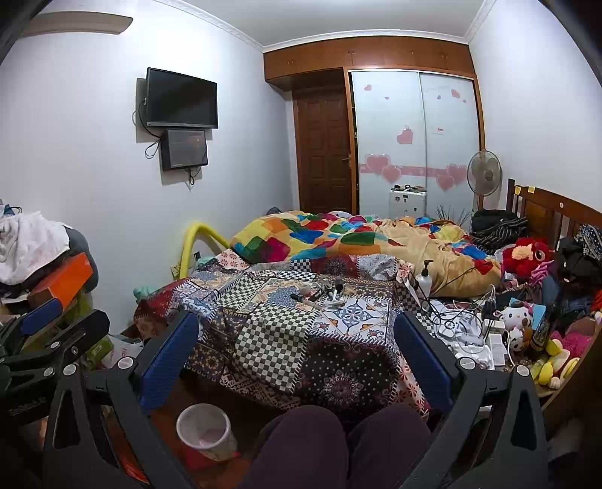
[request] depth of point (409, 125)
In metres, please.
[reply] 1.993 m
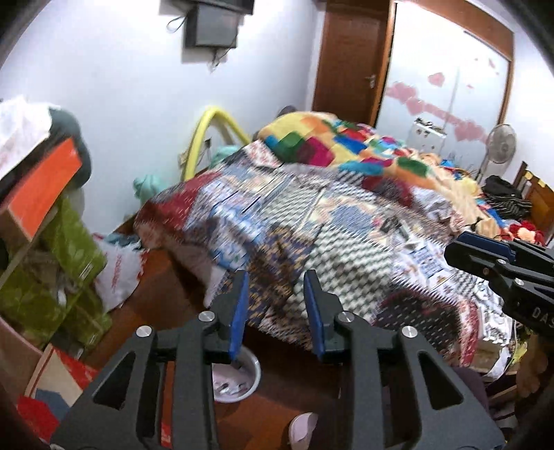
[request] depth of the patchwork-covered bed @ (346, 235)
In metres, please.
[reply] 0.493 m
